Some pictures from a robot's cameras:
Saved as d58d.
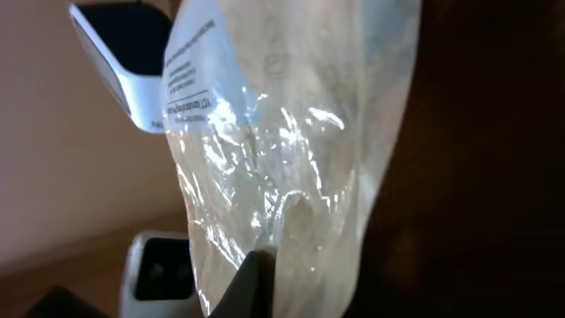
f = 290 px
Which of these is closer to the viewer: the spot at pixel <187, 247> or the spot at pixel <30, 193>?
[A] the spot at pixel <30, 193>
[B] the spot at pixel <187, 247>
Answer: [B]
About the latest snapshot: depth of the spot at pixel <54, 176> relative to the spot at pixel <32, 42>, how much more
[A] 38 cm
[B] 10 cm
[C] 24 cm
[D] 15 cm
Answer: [C]
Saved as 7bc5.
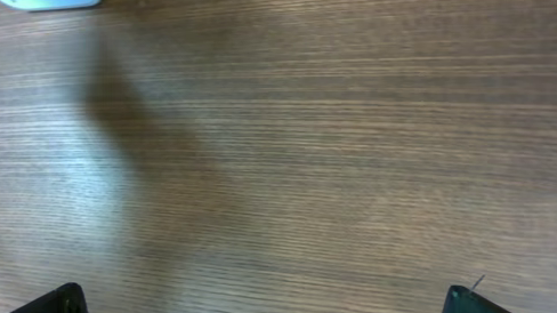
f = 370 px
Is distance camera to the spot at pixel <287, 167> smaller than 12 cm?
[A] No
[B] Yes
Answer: [A]
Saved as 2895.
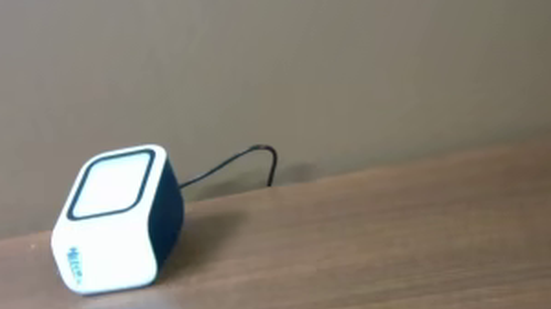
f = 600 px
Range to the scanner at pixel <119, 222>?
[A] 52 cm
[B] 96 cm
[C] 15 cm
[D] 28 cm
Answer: [A]
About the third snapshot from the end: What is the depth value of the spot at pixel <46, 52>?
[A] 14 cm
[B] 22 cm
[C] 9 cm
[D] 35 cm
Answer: [D]
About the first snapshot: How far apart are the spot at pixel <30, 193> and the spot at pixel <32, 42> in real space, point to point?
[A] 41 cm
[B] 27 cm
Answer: [A]
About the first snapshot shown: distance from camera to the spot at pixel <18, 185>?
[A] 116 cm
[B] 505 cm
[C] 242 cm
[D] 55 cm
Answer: [D]
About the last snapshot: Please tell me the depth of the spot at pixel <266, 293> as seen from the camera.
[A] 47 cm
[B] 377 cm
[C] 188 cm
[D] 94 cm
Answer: [A]
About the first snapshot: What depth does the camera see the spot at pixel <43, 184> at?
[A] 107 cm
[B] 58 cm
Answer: [B]
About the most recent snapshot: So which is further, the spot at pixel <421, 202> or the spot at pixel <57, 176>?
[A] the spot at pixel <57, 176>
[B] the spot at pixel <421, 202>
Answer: [A]
